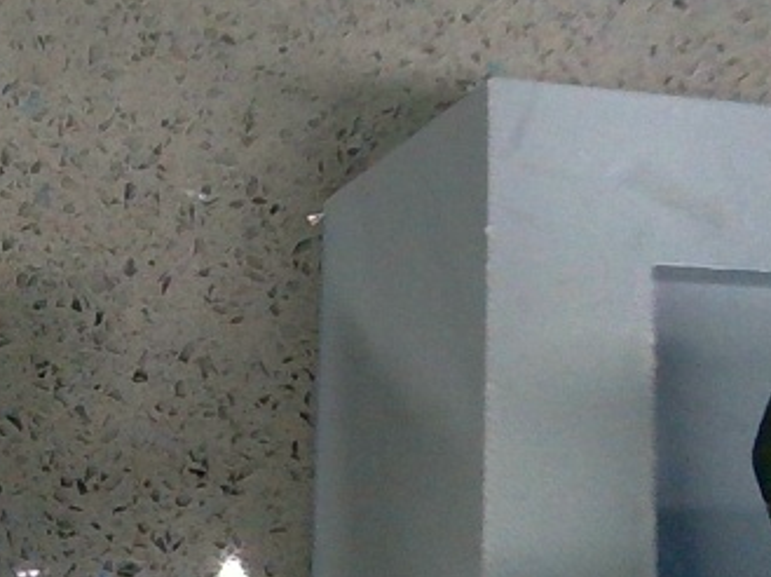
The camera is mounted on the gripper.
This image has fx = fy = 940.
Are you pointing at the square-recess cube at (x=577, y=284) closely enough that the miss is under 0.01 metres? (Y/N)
N
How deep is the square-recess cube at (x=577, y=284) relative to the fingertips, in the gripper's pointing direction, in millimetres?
around 9 millimetres
